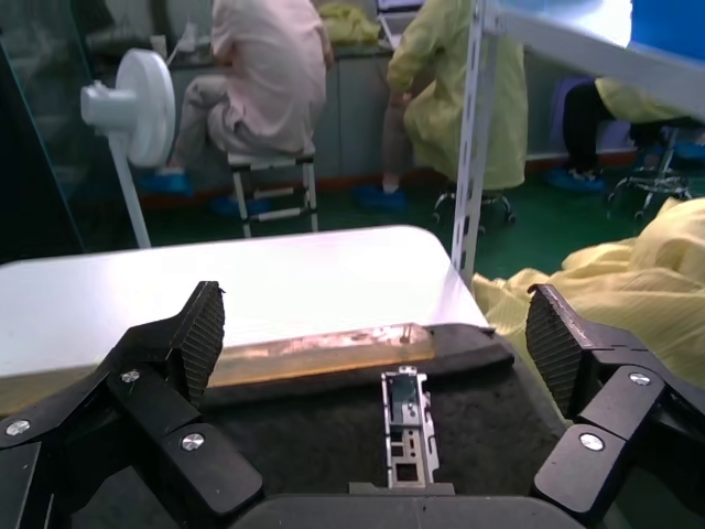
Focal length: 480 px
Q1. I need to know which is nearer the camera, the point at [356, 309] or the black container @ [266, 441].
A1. The black container @ [266, 441].

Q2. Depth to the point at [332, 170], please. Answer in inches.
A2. Around 103 inches.

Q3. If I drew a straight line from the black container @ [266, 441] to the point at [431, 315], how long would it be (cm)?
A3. Around 24 centimetres.

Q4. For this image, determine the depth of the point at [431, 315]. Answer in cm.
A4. Around 52 centimetres.

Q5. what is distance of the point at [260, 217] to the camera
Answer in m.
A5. Around 2.23 metres.

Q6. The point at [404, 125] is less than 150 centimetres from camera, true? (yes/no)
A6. No.

